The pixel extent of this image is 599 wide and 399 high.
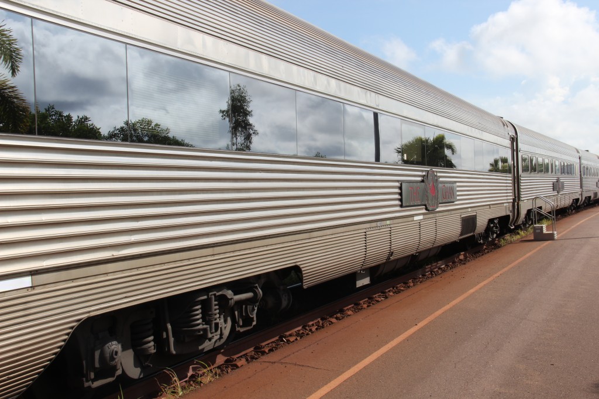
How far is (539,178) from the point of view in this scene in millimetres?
16094

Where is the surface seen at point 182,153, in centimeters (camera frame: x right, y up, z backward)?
(-98, 39, -388)

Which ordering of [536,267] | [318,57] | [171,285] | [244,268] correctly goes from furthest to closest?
[536,267] → [318,57] → [244,268] → [171,285]

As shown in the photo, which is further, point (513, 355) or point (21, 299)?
point (513, 355)

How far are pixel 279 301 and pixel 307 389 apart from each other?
4.58 ft

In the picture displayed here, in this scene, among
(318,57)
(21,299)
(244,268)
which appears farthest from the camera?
(318,57)

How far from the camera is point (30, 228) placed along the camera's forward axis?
2.85m

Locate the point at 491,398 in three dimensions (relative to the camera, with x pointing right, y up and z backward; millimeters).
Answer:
(1576, -1638, -3803)

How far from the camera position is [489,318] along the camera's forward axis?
19.6 ft

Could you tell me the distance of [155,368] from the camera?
4215 millimetres

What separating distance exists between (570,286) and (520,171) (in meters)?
6.92

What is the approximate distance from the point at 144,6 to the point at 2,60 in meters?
1.29

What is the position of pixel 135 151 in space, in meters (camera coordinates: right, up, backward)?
(-1.25, 0.36, -3.52)

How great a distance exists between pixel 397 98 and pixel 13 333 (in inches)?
250

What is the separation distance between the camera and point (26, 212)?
2834mm

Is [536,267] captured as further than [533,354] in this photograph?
Yes

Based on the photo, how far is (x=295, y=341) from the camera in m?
5.46

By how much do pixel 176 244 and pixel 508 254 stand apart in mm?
9408

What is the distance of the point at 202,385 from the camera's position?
14.0ft

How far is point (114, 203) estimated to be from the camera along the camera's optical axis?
3.33 metres

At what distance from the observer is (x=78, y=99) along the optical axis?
324cm

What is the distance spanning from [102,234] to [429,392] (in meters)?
2.94

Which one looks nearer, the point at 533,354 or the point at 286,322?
the point at 533,354
